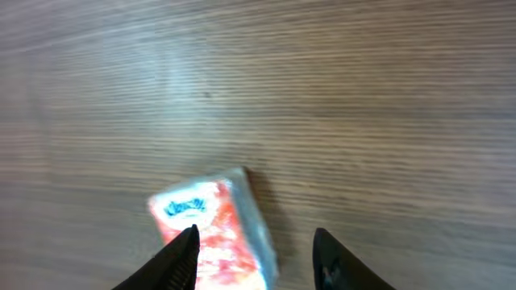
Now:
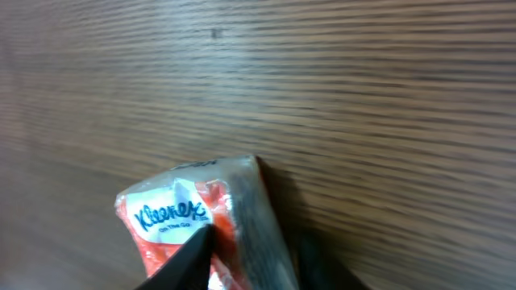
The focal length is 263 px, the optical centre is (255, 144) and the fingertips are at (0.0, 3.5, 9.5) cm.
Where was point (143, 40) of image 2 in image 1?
[157, 99]
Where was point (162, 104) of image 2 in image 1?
[171, 138]
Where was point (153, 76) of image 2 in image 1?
[164, 121]
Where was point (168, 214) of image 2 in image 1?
[187, 206]
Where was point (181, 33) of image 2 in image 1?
[184, 94]
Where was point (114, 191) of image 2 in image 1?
[128, 204]
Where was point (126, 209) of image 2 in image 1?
[157, 205]
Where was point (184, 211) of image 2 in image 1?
[197, 204]
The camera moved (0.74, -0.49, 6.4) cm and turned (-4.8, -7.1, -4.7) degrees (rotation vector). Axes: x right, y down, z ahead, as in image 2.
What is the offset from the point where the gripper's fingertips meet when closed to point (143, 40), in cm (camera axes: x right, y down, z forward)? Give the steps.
In image 1: (157, 99)
Lens distortion: small
Corrected for the turn = (157, 99) rotated by (4.8, 7.1, 4.7) degrees = (196, 72)
Disparity in x = 196 - 143 = 53 px
Pixels from centre = 196 - 255 = -59 px
Depth = (focal length * move right - pixels from centre * move ahead) / disparity = (263 * 0.74 - (-59) * 6.4) / 53 = (194.62 - (-377.6)) / 53 = 572.22 / 53 = 10.8 cm
Right of the camera = (x - centre x) * depth / focal length = (143 - 255) * 10.8 / 263 = -4.6 cm
Down from the camera = (y - centre y) * depth / focal length = (40 - 144) * 10.8 / 263 = -4.3 cm
From the fingertips = (right, down, depth) - fingertips = (-4.6, -4.3, 10.8) - (0.0, 3.5, 9.5) = (-4.6, -7.8, 1.3) cm
Is that point where the fingertips would close? no
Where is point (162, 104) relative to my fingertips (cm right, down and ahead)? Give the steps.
In image 1: (171, 138)
Lens distortion: small
Corrected for the turn = (171, 138) rotated by (4.8, 7.1, 4.7) degrees = (207, 111)
Disparity in x = 207 - 162 = 45 px
Pixels from centre = 207 - 255 = -48 px
Depth = (focal length * move right - pixels from centre * move ahead) / disparity = (263 * 0.74 - (-48) * 6.4) / 45 = (194.62 - (-307.2)) / 45 = 501.82 / 45 = 11.2 cm
Right of the camera = (x - centre x) * depth / focal length = (162 - 255) * 11.2 / 263 = -4.0 cm
Down from the camera = (y - centre y) * depth / focal length = (104 - 144) * 11.2 / 263 = -1.7 cm
From the fingertips = (right, down, depth) - fingertips = (-4.0, -1.7, 11.2) - (0.0, 3.5, 9.5) = (-4.0, -5.2, 1.7) cm
Is that point where the fingertips would close? no
